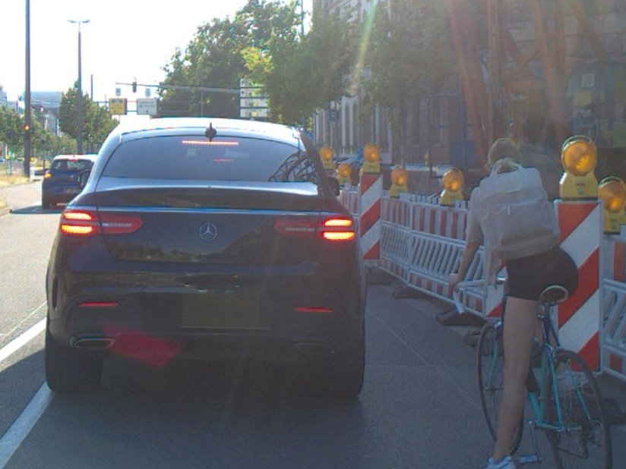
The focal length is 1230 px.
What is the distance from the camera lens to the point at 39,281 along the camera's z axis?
1439 cm

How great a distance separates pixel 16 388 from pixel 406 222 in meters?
7.98

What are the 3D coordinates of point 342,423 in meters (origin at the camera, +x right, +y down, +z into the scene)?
(0.17, 1.05, 7.26)

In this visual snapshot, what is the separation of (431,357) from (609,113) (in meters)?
6.60

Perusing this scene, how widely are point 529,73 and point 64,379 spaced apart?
1111cm

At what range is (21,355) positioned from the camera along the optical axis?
9.11 meters

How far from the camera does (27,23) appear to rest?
236ft

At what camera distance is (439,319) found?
11915 millimetres

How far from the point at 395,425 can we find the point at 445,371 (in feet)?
5.97

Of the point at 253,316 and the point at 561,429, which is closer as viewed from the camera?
the point at 561,429

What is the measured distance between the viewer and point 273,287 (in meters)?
7.00

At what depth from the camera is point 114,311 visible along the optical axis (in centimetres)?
698

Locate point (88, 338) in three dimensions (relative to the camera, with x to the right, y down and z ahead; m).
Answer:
(-1.28, 0.57, 7.00)

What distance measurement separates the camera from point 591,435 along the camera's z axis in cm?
569

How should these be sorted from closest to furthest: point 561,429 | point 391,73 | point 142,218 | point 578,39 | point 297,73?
1. point 561,429
2. point 142,218
3. point 578,39
4. point 391,73
5. point 297,73

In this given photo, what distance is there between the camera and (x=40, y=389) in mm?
7920

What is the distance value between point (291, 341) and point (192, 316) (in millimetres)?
575

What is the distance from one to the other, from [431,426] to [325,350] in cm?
73

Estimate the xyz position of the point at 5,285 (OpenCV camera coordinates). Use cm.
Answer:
(-350, 56, 1384)

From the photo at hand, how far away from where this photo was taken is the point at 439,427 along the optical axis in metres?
7.25

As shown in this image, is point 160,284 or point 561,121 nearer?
point 160,284

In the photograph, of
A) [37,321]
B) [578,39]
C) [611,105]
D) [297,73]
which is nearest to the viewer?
[37,321]

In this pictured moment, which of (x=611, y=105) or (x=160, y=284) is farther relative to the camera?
(x=611, y=105)
